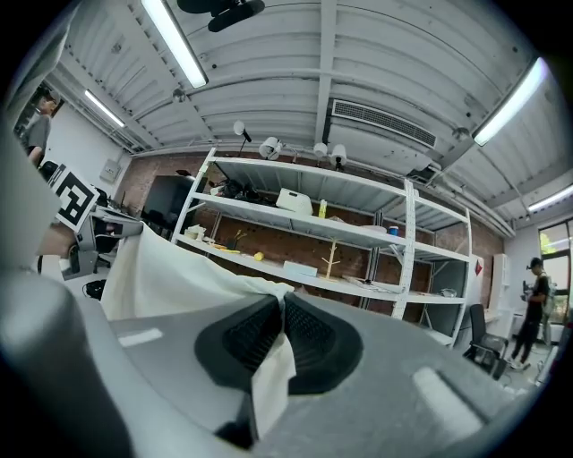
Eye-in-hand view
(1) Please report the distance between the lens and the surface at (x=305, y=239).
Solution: 5.1ft
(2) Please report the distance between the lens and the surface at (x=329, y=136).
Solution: 4.4ft
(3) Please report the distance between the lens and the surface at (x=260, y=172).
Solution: 4.2ft
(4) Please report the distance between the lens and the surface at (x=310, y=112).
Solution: 4.5ft
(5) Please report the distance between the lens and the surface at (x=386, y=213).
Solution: 4.5ft
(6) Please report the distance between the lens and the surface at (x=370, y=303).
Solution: 4.2ft
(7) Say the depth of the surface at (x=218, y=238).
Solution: 5.5ft
